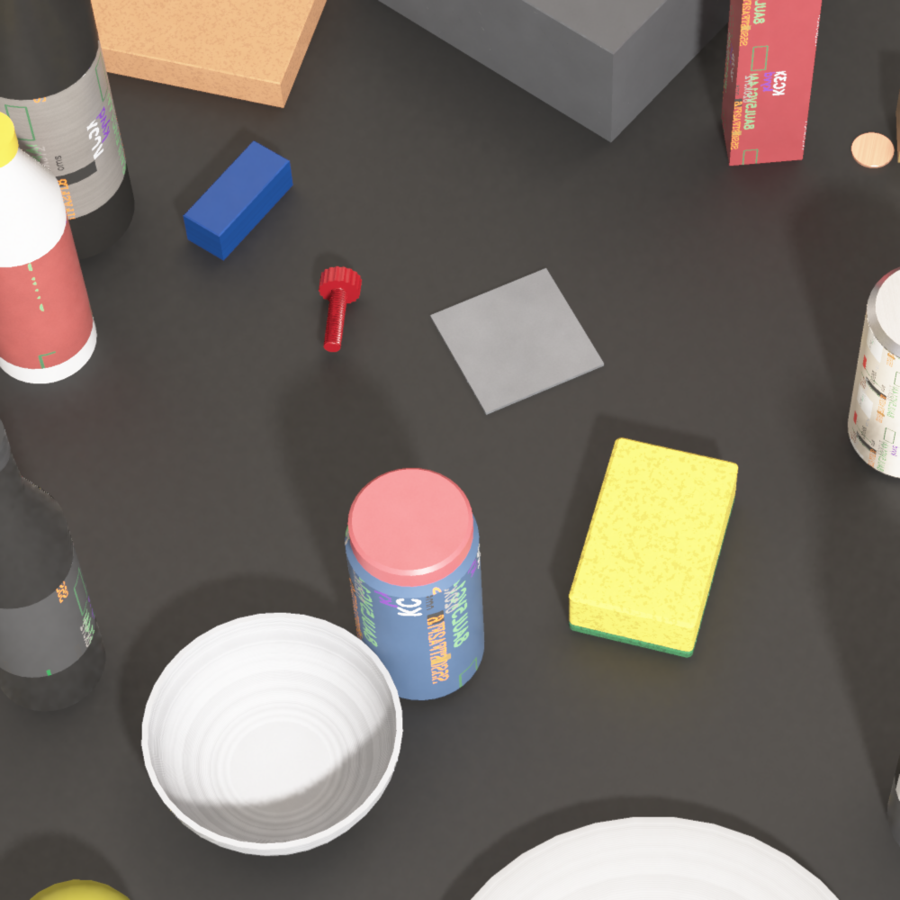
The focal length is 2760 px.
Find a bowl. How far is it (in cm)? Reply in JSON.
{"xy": [273, 733], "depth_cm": 145.5}
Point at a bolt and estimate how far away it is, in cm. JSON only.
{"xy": [337, 295], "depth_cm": 158.7}
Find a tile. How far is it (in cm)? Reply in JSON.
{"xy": [517, 341], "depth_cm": 158.2}
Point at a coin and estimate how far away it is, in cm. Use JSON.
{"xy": [872, 150], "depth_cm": 164.6}
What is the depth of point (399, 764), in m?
1.447
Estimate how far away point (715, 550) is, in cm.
147.1
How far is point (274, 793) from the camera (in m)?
1.437
